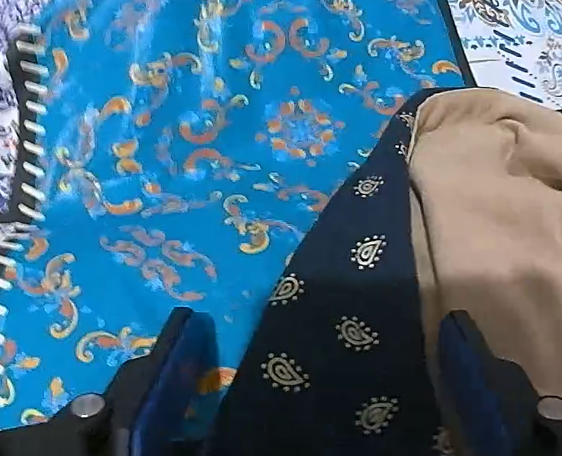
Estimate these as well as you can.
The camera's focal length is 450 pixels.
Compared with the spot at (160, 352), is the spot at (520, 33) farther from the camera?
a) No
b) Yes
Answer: b
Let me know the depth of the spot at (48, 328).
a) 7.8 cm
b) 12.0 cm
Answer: b
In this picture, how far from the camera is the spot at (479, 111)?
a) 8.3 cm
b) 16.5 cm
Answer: b
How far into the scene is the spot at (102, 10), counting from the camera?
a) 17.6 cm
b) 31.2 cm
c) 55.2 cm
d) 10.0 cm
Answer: a
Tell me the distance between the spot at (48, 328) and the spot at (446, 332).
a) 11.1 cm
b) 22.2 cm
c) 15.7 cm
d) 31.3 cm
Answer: a
